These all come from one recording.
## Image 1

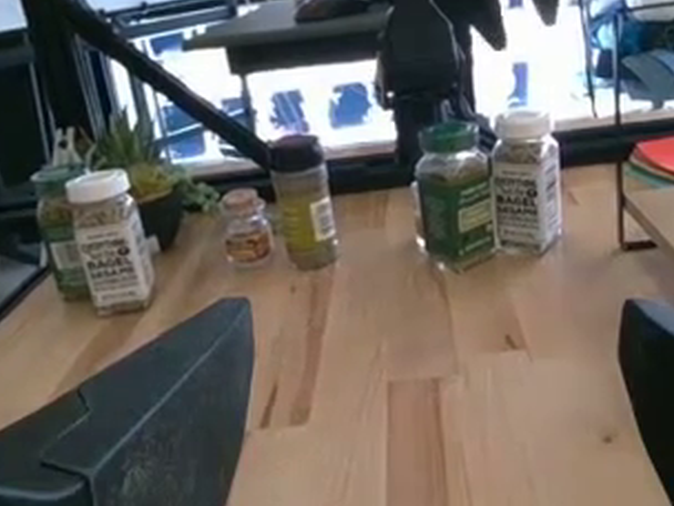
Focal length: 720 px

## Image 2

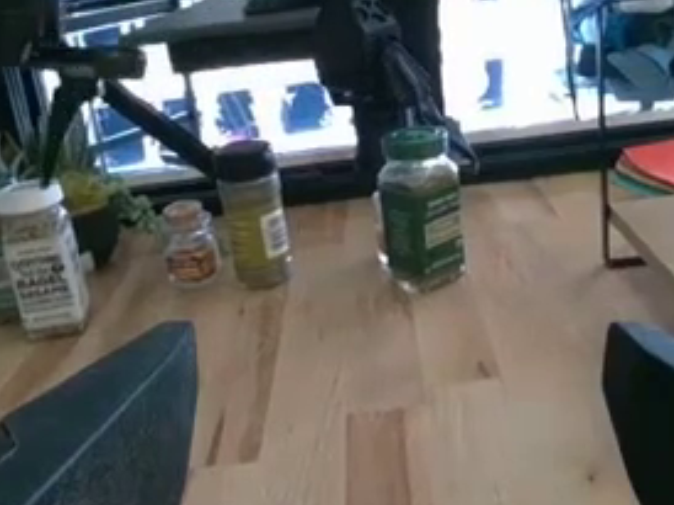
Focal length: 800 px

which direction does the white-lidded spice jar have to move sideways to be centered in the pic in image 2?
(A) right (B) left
(A)
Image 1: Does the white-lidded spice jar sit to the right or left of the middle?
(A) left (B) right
(A)
